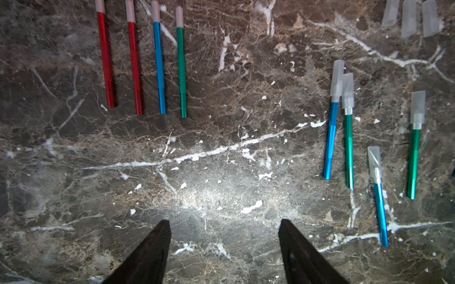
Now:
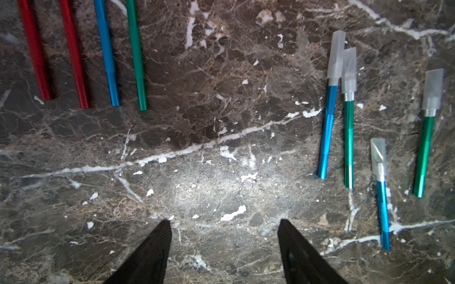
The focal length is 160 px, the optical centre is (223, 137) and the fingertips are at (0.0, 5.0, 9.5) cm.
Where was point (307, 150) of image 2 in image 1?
[314, 155]
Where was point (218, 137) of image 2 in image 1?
[241, 141]
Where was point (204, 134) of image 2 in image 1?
[230, 138]
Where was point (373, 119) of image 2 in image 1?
[369, 130]
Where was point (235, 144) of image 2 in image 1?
[255, 147]
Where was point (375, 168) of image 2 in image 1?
[372, 172]
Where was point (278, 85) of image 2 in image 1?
[290, 100]
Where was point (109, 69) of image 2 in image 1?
[161, 85]
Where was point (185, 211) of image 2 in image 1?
[211, 203]
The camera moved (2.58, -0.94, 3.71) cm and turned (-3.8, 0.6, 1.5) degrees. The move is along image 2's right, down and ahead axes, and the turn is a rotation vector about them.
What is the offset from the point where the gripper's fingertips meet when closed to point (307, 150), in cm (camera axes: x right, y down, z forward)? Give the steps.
Match in image 1: (314, 155)
Lens distortion: small
Corrected for the turn = (314, 155) rotated by (3.8, -0.6, -1.5) degrees = (312, 142)
Parallax in y = 142 - 150 = -8 px, too small to triangulate
Depth by eye ~ 17.9 cm
Right of the camera = (x - centre x) * depth / focal length = (307 - 223) * 17.9 / 160 = 9.4 cm
Down from the camera = (y - centre y) * depth / focal length = (150 - 137) * 17.9 / 160 = 1.5 cm
Offset = (right, down, depth) - fingertips = (9.4, 1.5, 17.9) - (0.0, 5.0, 9.5) = (9.4, -3.5, 8.4) cm
Would the fingertips close on that exact spot? no
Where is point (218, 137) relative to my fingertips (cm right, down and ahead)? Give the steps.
Match in image 1: (241, 141)
Lens distortion: small
Corrected for the turn = (241, 141) rotated by (3.8, -0.6, -1.5) degrees = (239, 130)
Parallax in x = 239 - 218 = 21 px
Pixels from centre = 239 - 223 = 16 px
Depth = (focal length * move right - pixels from centre * move ahead) / parallax = (160 * 2.58 - 16 * 3.71) / 21 = (412.8 - 59.36) / 21 = 353.44 / 21 = 16.8 cm
Right of the camera = (x - centre x) * depth / focal length = (218 - 223) * 16.8 / 160 = -0.5 cm
Down from the camera = (y - centre y) * depth / focal length = (137 - 137) * 16.8 / 160 = 0.0 cm
Offset = (right, down, depth) - fingertips = (-0.5, 0.0, 16.8) - (0.0, 5.0, 9.5) = (-0.5, -5.0, 7.3) cm
Would the fingertips close on that exact spot? no
